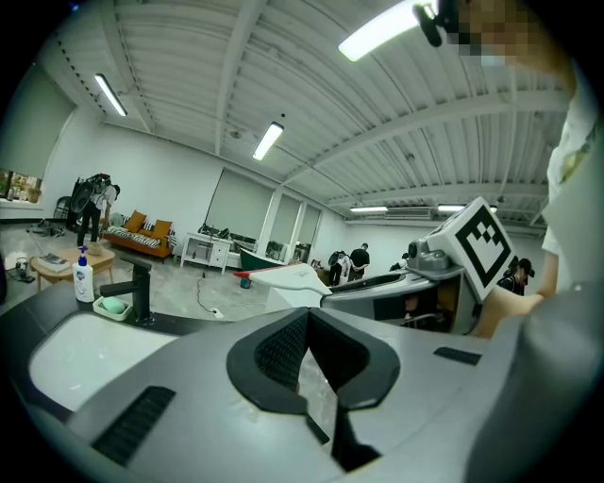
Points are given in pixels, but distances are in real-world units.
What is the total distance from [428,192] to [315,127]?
239.0 cm

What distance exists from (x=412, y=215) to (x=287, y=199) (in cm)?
344.2

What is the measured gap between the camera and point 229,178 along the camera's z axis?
3269 millimetres

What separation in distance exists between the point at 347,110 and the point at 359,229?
3.746 meters

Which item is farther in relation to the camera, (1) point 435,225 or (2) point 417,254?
(1) point 435,225

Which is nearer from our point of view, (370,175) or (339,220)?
(370,175)

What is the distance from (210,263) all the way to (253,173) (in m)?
2.532

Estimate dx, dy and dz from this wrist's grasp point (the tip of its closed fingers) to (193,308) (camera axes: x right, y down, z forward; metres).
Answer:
(-1.353, 0.781, 1.262)

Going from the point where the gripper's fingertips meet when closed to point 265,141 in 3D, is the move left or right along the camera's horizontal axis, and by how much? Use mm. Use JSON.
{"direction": "left", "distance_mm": 622}

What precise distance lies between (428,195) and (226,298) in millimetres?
4023

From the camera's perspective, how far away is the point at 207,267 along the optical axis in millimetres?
2850

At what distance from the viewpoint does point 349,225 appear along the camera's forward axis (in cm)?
495.5

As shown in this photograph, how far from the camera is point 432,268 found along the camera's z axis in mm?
103

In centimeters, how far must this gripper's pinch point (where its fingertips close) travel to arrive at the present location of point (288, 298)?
132.3

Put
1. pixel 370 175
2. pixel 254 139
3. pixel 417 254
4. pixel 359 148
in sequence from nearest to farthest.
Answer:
pixel 417 254 → pixel 359 148 → pixel 254 139 → pixel 370 175

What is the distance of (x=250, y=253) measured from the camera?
120.69 inches

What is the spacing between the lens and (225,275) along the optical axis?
2794 mm

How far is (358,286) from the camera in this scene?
0.158 m

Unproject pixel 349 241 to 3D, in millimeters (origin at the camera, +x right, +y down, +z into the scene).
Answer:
(1555, 57, 4829)

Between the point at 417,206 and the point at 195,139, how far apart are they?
220.31 inches

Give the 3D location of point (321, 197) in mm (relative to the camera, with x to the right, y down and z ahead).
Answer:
(515, -1345, 4350)

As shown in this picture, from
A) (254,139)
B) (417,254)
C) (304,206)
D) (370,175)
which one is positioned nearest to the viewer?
(417,254)

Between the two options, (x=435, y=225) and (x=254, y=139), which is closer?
(x=254, y=139)

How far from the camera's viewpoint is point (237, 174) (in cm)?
336.3

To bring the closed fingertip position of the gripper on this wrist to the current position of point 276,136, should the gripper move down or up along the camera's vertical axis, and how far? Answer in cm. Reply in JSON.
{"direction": "up", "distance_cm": 155.5}

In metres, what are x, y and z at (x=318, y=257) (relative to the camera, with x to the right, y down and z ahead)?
(0.431, 0.534, 4.487)

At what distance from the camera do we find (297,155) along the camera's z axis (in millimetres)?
2658
